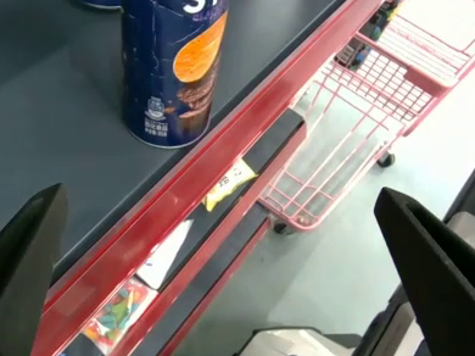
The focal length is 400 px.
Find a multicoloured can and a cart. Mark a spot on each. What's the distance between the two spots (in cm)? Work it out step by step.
Multicoloured can: pixel (174, 21), depth ≈ 20.4 cm
Cart: pixel (347, 117), depth ≈ 165.3 cm
Difference in the image plane ≈ 71.6 cm
Depth difference = 165.3 - 20.4 = 144.9 cm
Straight-line distance = √(difference in the image plane² + depth difference²) = √(71.6² + 144.9²) = 161.6 cm
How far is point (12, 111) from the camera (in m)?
0.297
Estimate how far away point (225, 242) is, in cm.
119.9
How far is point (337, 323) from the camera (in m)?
1.279
